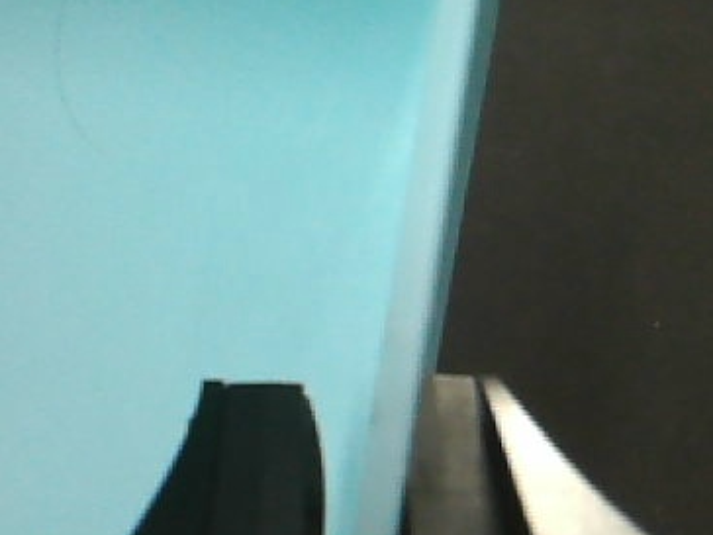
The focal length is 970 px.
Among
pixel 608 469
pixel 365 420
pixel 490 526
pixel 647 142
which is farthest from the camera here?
pixel 647 142

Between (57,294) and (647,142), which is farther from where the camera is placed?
(647,142)

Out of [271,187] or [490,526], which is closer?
[490,526]

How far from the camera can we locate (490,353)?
1.983 ft

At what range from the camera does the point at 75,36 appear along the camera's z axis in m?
0.220

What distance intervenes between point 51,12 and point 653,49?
61.5 cm

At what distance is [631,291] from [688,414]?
0.298ft

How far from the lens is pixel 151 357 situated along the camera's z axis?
0.214 m

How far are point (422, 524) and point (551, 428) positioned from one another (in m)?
0.489

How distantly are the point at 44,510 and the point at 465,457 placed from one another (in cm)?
13.1

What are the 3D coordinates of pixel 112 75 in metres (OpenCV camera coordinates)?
(-0.056, -0.044, 0.219)

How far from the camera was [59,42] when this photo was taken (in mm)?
220

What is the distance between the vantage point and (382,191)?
8.62 inches

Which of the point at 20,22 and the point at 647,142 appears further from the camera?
the point at 647,142

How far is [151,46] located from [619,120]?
0.547 m

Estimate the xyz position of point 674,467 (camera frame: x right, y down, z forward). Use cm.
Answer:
(17.2, 10.7, 54.0)

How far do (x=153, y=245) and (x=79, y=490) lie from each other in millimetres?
54

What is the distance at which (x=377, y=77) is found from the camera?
22.4 centimetres

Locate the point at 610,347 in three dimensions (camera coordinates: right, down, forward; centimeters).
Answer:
(15.3, 4.8, 59.5)

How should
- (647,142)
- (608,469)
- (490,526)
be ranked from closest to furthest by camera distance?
(490,526), (608,469), (647,142)

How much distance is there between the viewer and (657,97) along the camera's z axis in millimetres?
718

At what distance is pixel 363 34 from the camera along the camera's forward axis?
0.744ft

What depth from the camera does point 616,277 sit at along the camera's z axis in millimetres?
626
